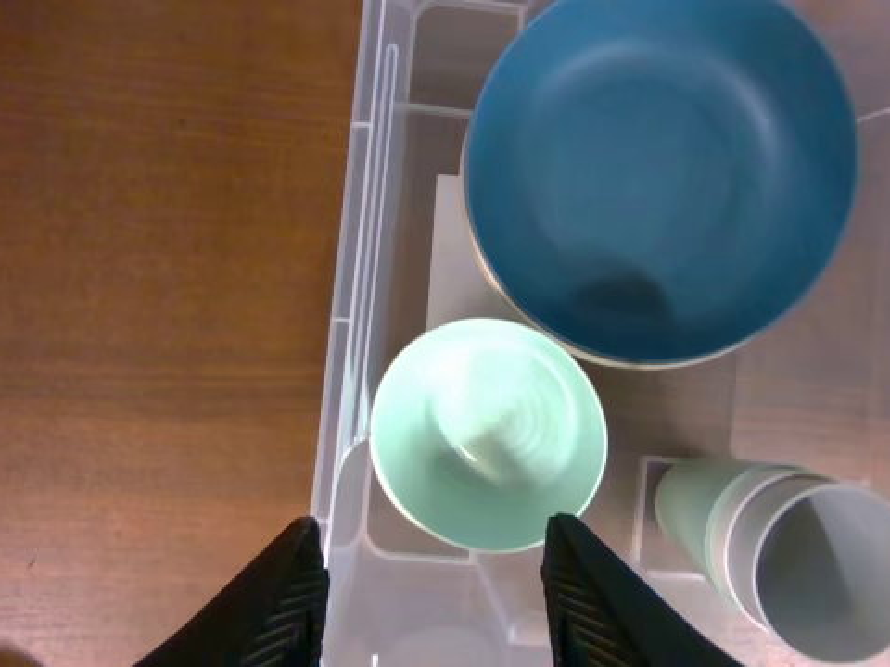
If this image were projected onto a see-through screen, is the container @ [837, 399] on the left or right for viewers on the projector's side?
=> right
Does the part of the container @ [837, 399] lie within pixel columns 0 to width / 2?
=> no
